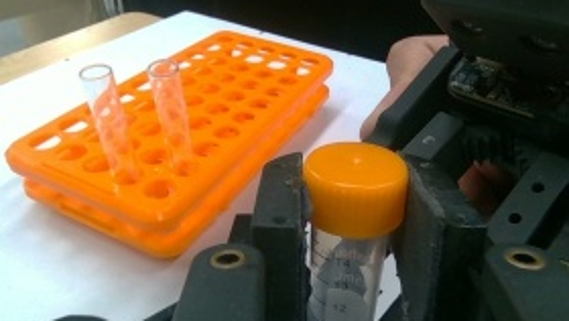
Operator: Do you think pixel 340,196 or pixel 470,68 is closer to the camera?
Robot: pixel 340,196
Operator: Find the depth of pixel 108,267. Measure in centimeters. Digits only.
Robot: 26.3
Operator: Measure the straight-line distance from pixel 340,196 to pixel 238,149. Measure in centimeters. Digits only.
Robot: 20.3
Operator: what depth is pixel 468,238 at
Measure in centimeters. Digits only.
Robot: 7.3
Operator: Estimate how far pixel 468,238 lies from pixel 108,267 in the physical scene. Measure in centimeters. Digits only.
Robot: 23.9
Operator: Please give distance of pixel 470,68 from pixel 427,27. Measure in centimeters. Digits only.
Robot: 100.8
